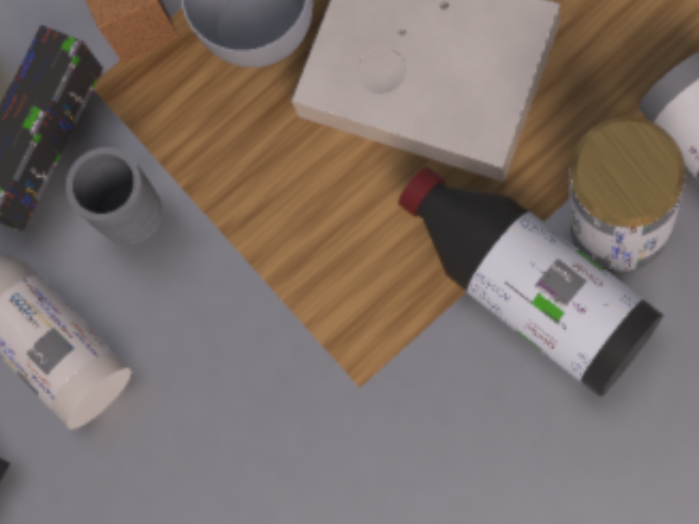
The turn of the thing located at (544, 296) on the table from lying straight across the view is 40°.
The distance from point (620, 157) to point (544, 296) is 101 millimetres.
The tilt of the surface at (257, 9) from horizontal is 0°.
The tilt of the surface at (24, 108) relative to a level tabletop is 0°.
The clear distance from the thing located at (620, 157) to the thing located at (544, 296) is 5 millimetres.
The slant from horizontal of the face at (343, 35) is 0°.
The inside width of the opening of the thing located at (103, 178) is 38 millimetres.
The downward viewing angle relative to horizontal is 76°.
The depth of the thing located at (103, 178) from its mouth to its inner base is 68 millimetres.
